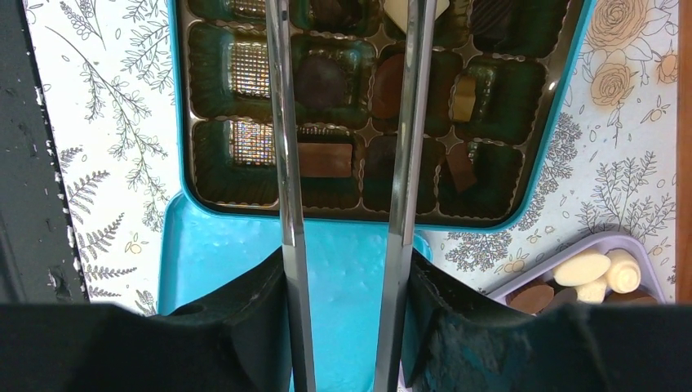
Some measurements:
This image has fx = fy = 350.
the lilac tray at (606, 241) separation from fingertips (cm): 23.0
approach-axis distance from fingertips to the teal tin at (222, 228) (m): 0.058
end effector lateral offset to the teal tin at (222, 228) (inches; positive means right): -3.4
